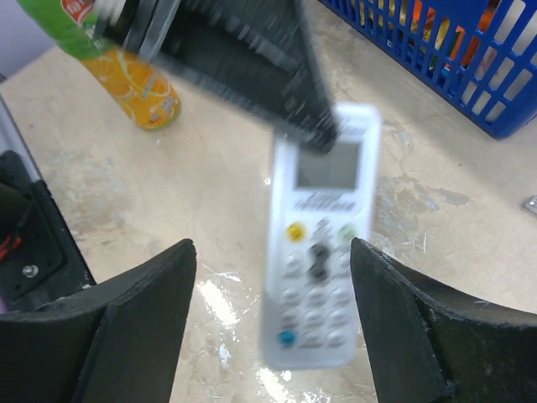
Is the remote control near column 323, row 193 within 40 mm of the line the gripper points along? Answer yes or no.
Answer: Yes
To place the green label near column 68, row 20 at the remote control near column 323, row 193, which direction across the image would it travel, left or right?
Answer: Right
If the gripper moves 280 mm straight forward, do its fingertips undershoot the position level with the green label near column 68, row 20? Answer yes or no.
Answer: No
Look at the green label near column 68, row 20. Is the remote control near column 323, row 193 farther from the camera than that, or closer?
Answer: Closer
